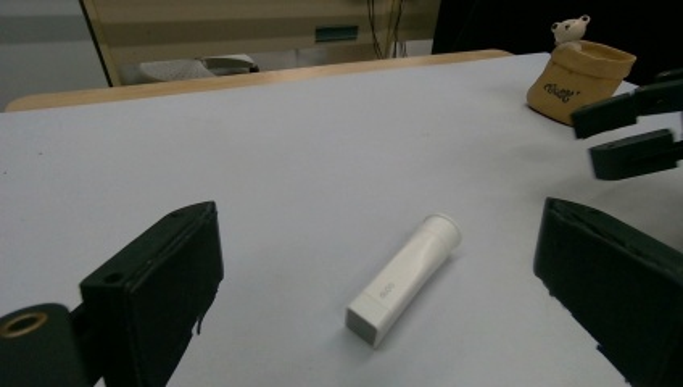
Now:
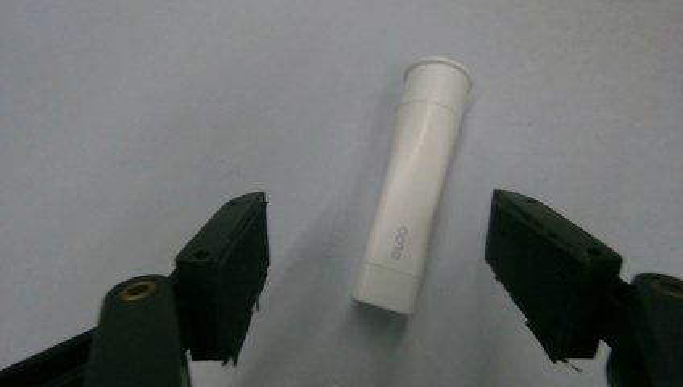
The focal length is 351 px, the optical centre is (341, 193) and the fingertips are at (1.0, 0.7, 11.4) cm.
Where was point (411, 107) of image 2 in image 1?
[421, 232]
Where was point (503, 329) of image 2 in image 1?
out of view
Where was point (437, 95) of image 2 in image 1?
[439, 232]
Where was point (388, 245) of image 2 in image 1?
[380, 289]
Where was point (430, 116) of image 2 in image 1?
[432, 241]
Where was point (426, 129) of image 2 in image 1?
[425, 244]
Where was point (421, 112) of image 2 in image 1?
[427, 236]
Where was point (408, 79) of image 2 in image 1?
[425, 222]
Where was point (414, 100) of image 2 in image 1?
[425, 229]
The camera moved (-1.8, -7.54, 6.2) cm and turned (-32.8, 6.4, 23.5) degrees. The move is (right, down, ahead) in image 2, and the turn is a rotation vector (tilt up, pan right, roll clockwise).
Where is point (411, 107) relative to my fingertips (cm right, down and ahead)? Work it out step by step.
In image 1: (421, 232)
Lens distortion: small
Corrected for the turn = (421, 232) rotated by (32.8, -6.4, -23.5) degrees = (353, -7)
Parallax in y = -7 − 107 = -114 px
Pixels from centre = -7 − 193 = -200 px
Depth = (focal length × move down − pixels from centre × move ahead) / parallax = (351 × (-7.54) − (-200) × 6.2) / (-114) = (-2646.54 − (-1240)) / (-114) = -1406.54 / (-114) = 12.3 cm
Right of the camera = (x − centre x) × depth / focal length = (411 − 341) × 12.3 / 351 = 2.5 cm
Down from the camera = (y − centre y) × depth / focal length = (107 − 193) × 12.3 / 351 = -3.0 cm
Offset = (right, down, depth) − fingertips = (2.5, -3.0, 12.3) − (1.0, 0.7, 11.4) = (1.5, -3.7, 0.9) cm
Would closing now pinch that exact spot? no
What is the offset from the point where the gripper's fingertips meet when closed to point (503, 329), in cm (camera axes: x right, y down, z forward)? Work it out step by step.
In image 1: out of view, so can't triangulate
Depth ≈ 11.9 cm
Right of the camera = (x − centre x) × depth / focal length = (503 − 341) × 11.9 / 351 = 5.5 cm
Down from the camera = (y − centre y) × depth / focal length = (329 − 193) × 11.9 / 351 = 4.6 cm
Offset = (right, down, depth) − fingertips = (5.5, 4.6, 11.9) − (1.0, 0.7, 11.4) = (4.5, 3.9, 0.5) cm
Would closing now pinch that exact spot? no
